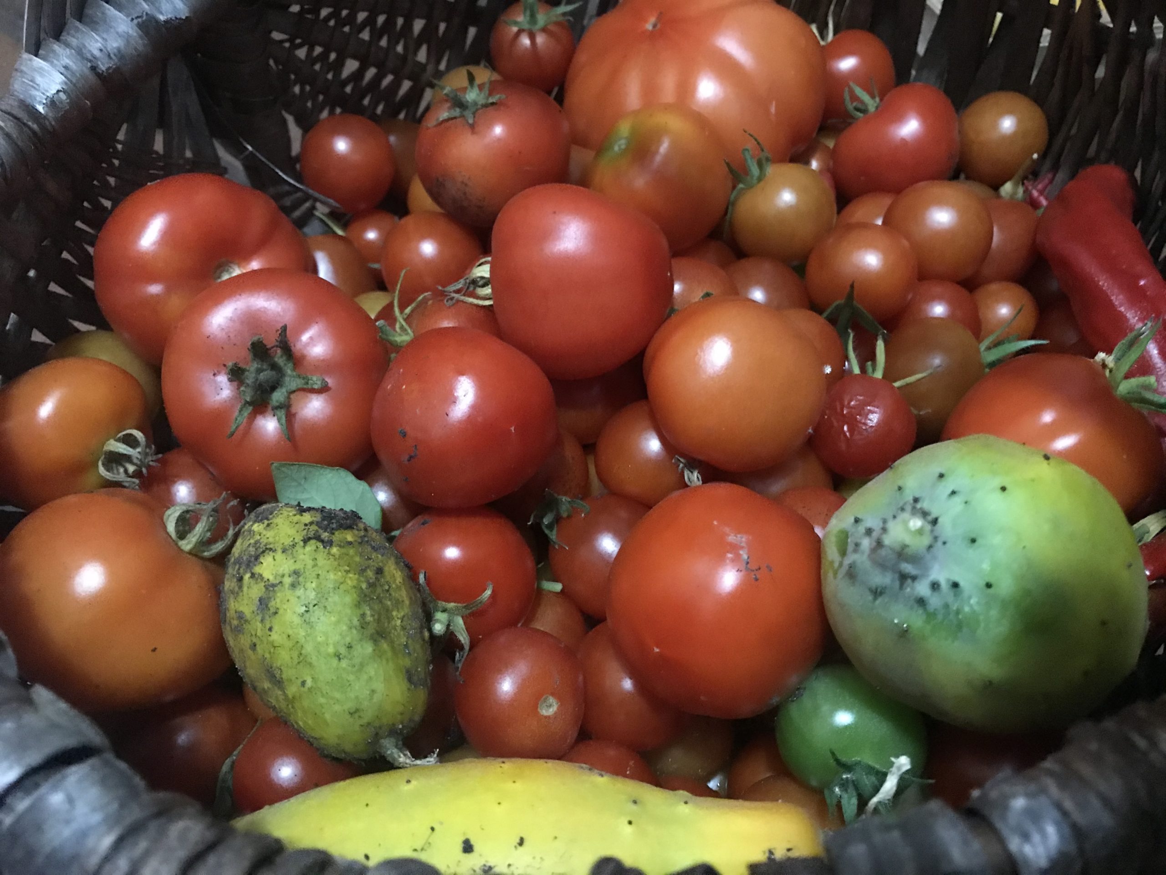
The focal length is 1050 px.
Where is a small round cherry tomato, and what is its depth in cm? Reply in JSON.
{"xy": [520, 696], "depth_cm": 23.7}
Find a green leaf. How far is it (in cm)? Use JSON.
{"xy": [325, 489], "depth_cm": 25.4}
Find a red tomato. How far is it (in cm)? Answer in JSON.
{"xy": [719, 600], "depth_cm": 23.4}
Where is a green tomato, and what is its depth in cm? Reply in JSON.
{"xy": [846, 727], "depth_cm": 23.3}
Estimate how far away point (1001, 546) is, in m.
0.201
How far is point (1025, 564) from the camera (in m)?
0.200
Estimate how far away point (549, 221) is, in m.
0.266
